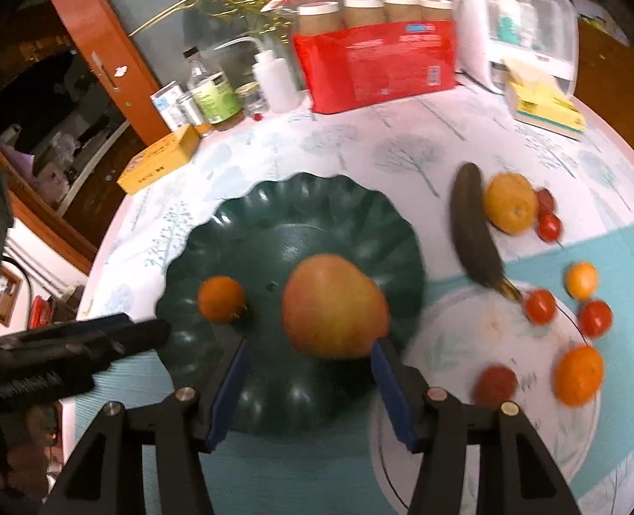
I'd like the distance from the camera to the spot at pixel (177, 167). Use m. Tell me briefly.
Answer:
Estimated at 0.442 m.
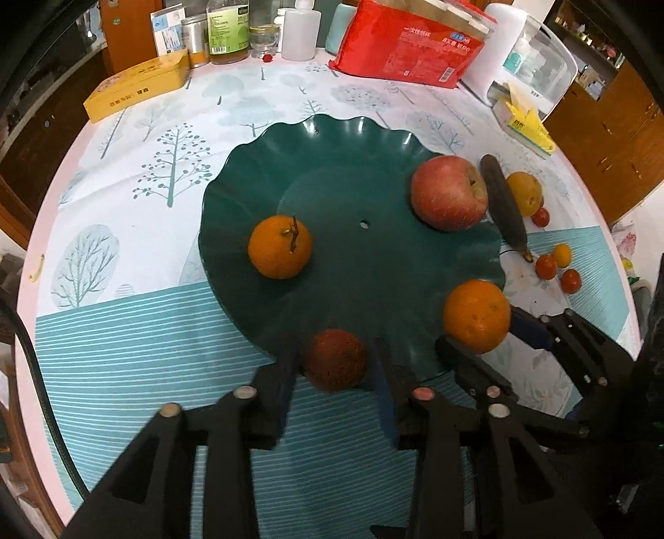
I'd like the distance from the camera to the spot at pixel (173, 348). Use m. Tell me briefly.
Answer:
Estimated at 0.144 m.
